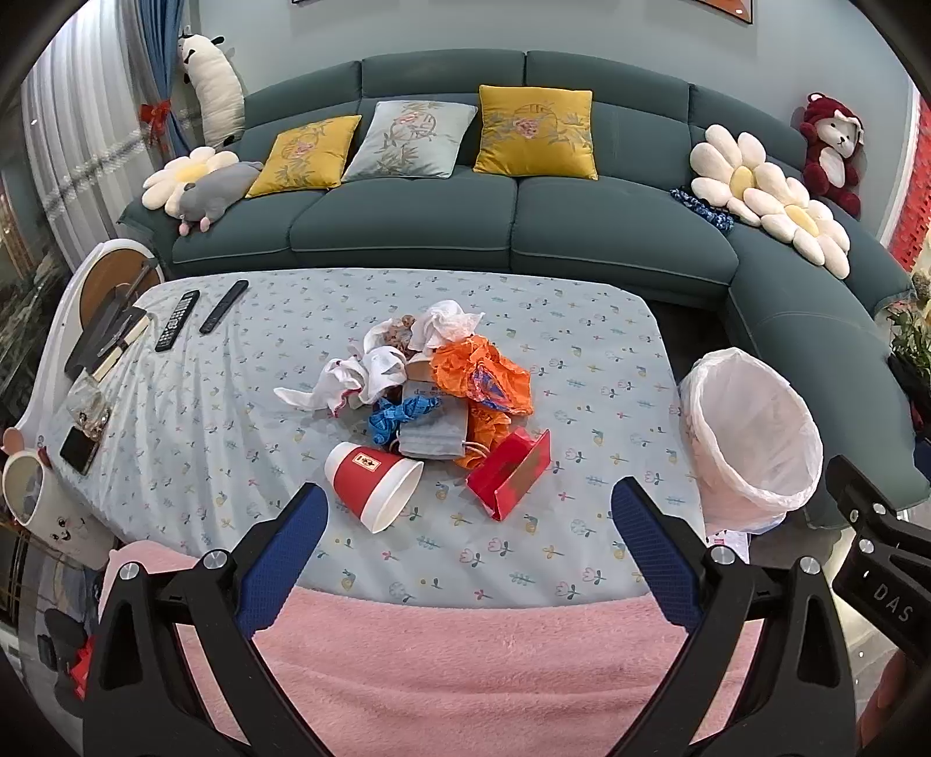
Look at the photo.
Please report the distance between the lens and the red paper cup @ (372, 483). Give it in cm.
about 32.8 cm

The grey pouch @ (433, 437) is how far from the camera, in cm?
about 37.1 cm

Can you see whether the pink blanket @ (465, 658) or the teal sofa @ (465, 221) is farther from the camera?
the teal sofa

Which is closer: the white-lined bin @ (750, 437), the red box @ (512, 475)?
the red box

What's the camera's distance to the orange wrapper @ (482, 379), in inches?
about 15.4 in

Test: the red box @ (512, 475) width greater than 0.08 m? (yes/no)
no

